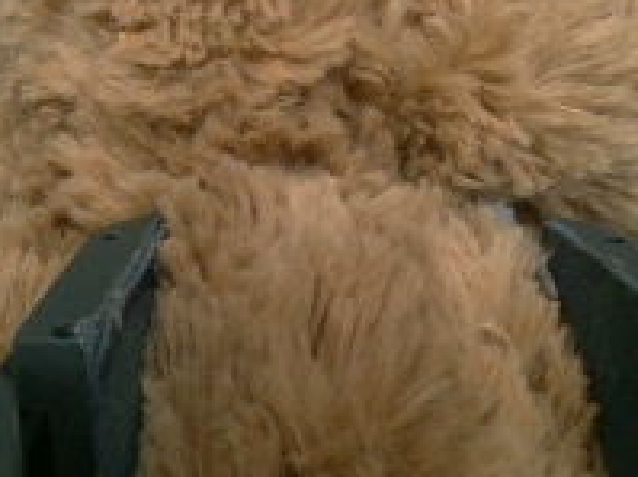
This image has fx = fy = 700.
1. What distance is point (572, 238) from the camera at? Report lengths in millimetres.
around 96 mm
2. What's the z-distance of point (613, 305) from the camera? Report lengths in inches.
around 3.3 in
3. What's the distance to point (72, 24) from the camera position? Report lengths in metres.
around 0.115 m
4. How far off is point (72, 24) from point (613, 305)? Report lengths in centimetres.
around 9.4 cm
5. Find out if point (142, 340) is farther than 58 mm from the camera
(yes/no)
yes
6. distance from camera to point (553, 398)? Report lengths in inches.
around 3.6 in
